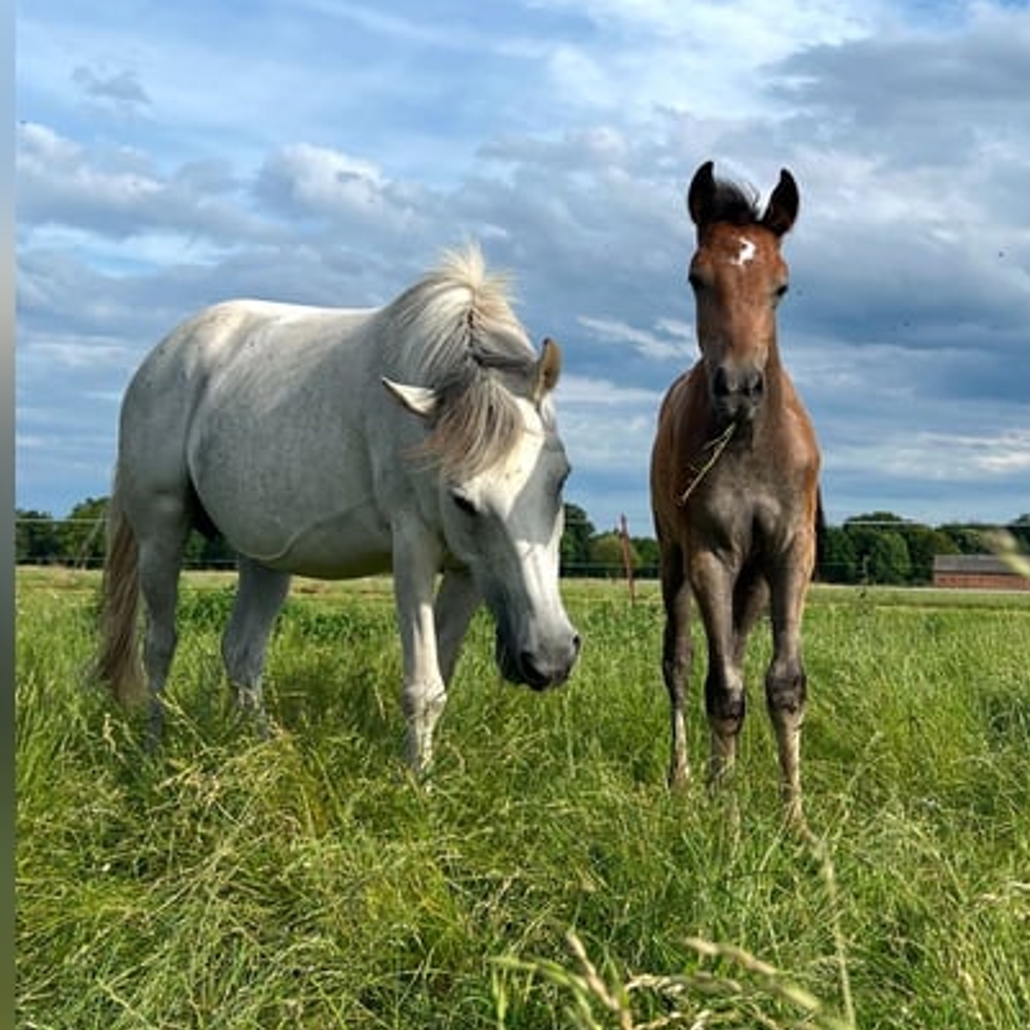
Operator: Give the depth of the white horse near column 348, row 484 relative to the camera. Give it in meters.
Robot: 3.693 m
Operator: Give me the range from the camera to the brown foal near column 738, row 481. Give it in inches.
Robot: 135.1 in
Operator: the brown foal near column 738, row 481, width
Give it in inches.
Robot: 12.6 in
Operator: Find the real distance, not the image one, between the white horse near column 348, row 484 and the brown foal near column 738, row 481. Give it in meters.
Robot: 0.830 m
